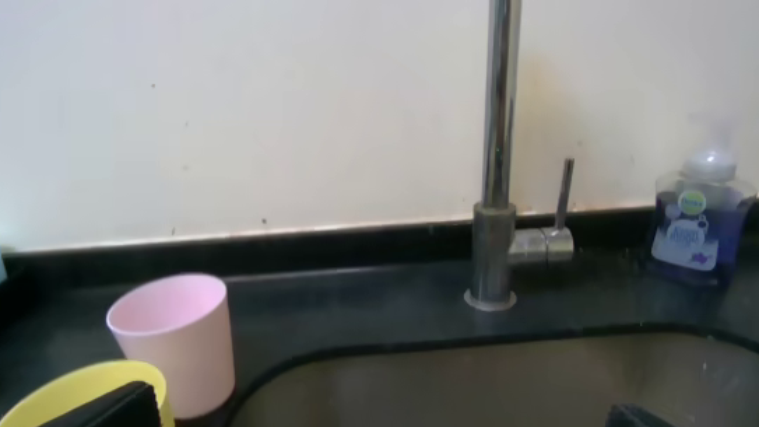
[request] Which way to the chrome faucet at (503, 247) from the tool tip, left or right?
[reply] That's right.
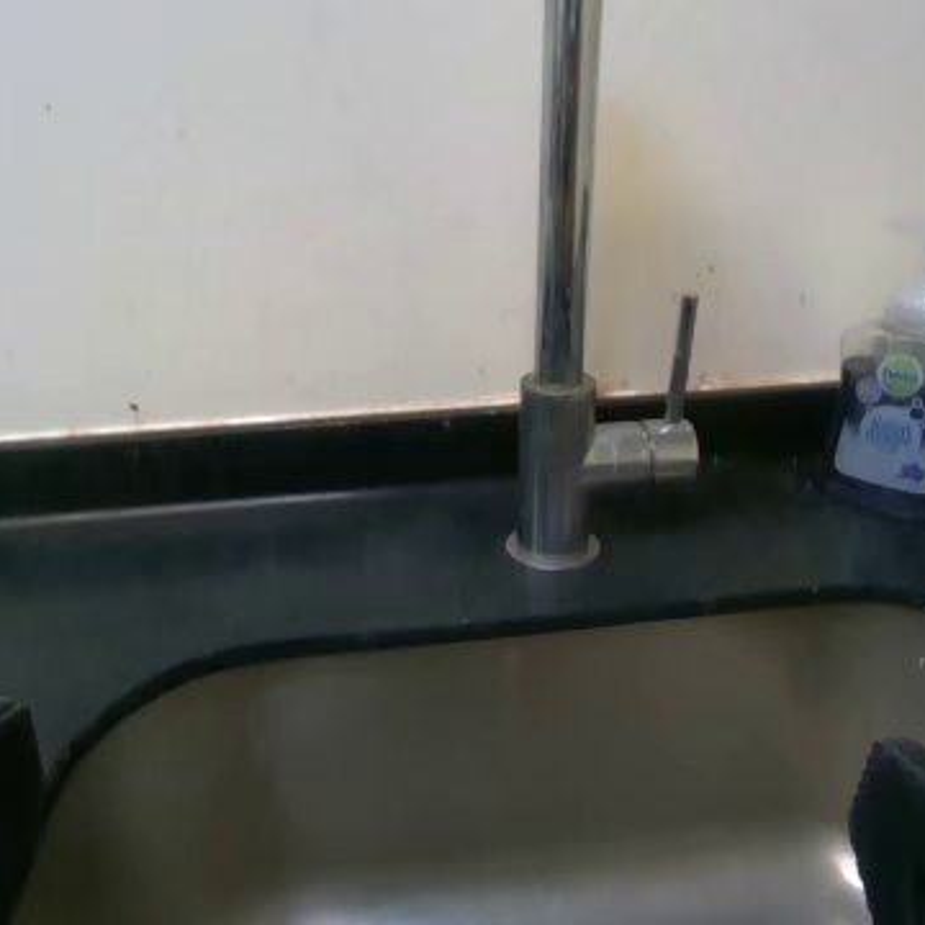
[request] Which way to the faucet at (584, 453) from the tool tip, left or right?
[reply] That's right.
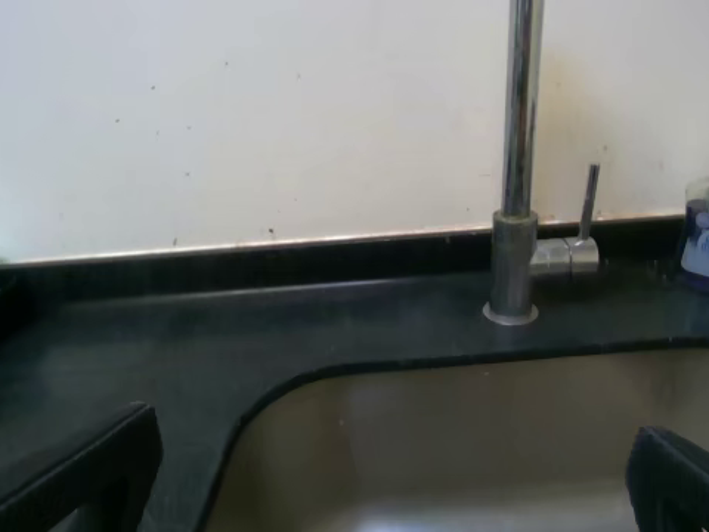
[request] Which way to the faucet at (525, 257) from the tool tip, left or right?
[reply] That's right.
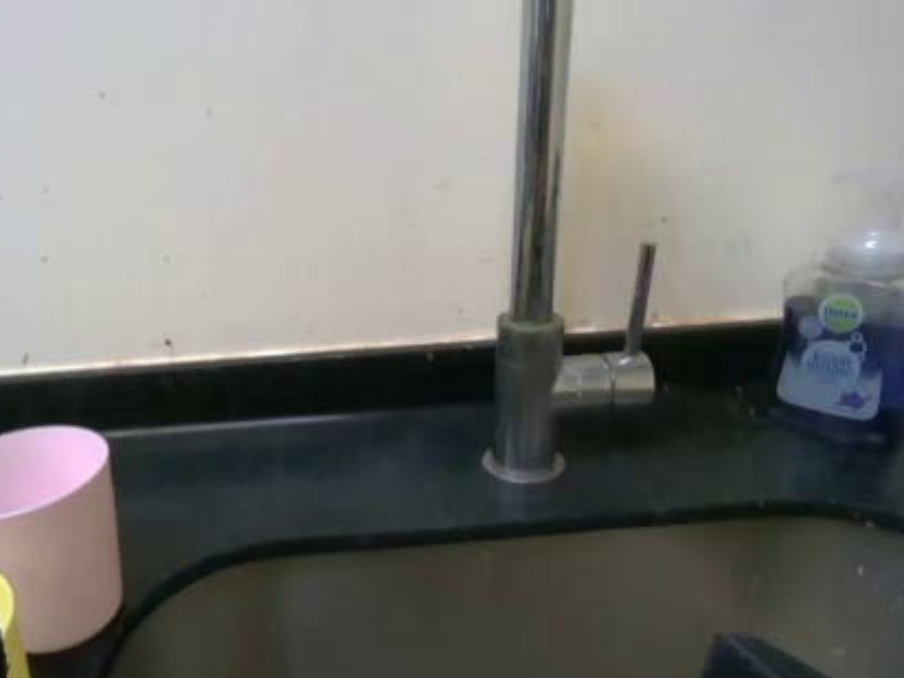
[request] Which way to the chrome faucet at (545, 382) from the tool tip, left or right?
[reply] That's right.
